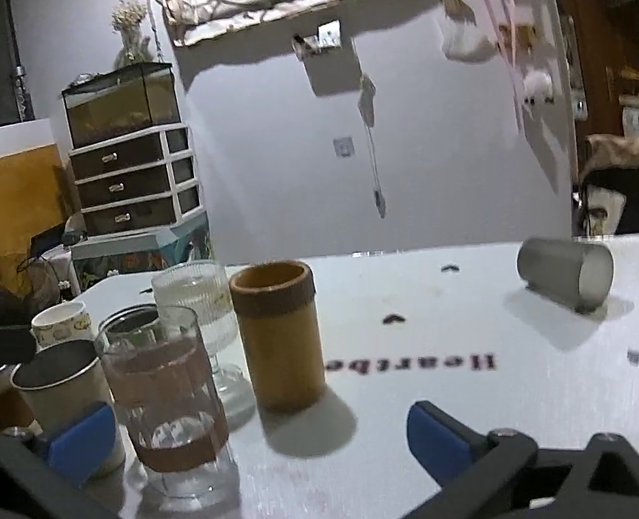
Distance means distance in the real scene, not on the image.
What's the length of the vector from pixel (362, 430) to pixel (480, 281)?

~31.9 cm.

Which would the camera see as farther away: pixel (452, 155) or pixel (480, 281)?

Pixel (452, 155).

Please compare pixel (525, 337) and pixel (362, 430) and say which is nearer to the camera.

Pixel (362, 430).

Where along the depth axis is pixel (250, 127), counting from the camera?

~136.4 cm.

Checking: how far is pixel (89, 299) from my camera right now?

~79.6 cm.

